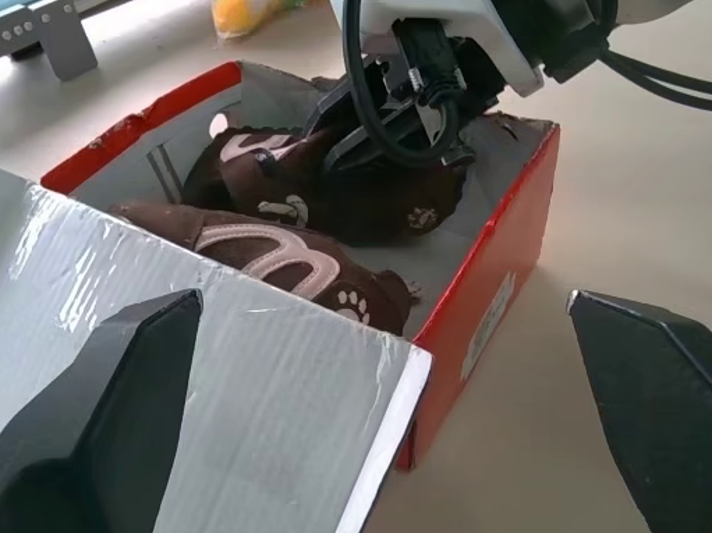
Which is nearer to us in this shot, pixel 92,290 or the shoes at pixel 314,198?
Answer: pixel 92,290
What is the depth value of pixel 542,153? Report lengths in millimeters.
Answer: 216mm
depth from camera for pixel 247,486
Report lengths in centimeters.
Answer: 14.2cm
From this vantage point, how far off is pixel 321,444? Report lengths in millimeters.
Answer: 139mm
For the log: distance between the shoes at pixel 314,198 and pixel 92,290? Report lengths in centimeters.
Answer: 9.7cm
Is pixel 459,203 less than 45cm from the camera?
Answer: yep
